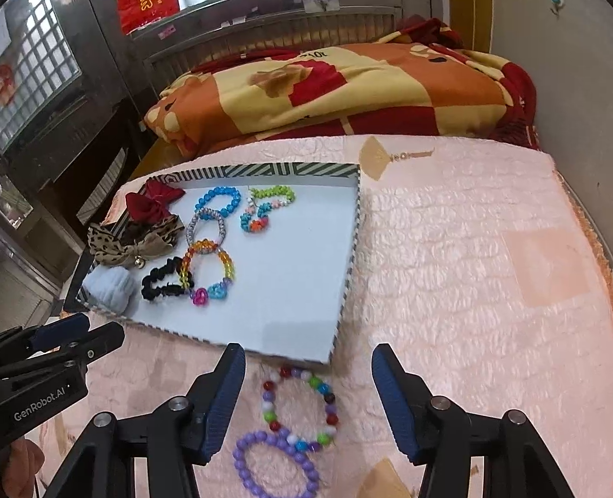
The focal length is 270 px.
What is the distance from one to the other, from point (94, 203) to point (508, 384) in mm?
737

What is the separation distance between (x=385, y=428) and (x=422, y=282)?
13.6 centimetres

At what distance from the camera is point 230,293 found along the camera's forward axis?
10.29 inches

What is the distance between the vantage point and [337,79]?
0.339m

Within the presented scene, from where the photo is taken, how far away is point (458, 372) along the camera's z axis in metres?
0.186

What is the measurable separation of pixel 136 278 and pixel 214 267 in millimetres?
115

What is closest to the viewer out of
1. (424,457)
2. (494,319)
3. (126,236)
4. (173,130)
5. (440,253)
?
(424,457)

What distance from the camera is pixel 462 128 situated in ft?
1.136

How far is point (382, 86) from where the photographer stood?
0.315m

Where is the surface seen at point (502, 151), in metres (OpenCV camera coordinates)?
(0.294, -0.157, 0.317)

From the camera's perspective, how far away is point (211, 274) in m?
0.280

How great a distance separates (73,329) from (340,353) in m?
0.224

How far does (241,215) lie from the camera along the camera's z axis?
32.5 centimetres

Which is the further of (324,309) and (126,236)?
(126,236)

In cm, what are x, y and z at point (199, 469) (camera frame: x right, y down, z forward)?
(-9.2, 18.3, 16.1)

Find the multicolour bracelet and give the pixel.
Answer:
(300, 402)

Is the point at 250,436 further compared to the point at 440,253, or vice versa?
the point at 440,253

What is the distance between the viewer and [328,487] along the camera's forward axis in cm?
14.7
